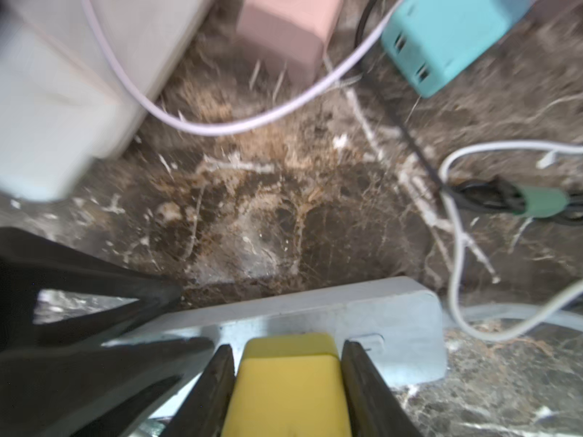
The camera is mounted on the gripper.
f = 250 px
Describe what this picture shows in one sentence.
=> Black gripper parts and a yellow block-like piece are seen above a long pale power strip on a brown marble-patterned surface, with cables and pink and teal blocks nearby.
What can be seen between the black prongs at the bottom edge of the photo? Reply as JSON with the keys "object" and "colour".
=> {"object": "block-like piece", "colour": "yellow"}
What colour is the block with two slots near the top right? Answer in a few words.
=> Teal, or light turquoise
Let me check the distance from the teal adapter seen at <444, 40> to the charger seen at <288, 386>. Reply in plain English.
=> Approximately 14.7 cm.
